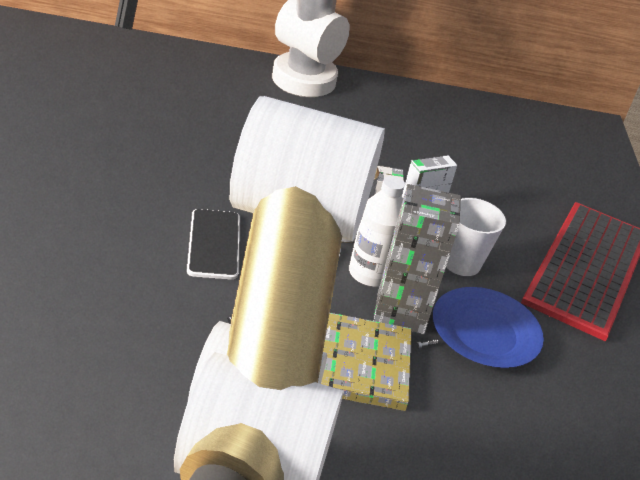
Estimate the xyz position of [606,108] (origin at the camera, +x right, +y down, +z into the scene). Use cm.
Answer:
(58.6, -26.9, 181.8)

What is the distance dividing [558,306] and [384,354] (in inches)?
11.76

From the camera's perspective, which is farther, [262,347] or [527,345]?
[527,345]

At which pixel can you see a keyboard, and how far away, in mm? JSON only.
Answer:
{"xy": [586, 271], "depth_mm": 1376}

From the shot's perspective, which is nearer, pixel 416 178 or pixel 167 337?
pixel 167 337

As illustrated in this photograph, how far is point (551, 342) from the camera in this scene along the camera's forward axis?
125.8 centimetres

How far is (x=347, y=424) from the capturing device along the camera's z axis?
1.086m

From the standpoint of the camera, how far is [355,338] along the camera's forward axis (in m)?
1.179

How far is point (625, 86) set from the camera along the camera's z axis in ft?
5.854

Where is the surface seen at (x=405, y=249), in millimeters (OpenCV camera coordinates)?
(110, 12, 1145)

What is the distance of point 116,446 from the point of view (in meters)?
1.009

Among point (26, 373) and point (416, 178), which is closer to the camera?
point (26, 373)

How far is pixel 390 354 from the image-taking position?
3.826ft

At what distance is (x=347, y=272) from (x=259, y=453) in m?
0.631

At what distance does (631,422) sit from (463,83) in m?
0.859

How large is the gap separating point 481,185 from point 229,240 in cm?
48.4

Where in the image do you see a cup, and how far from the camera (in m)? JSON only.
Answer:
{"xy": [474, 242], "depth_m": 1.290}

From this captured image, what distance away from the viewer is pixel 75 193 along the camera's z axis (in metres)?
1.350

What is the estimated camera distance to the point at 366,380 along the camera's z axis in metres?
1.124
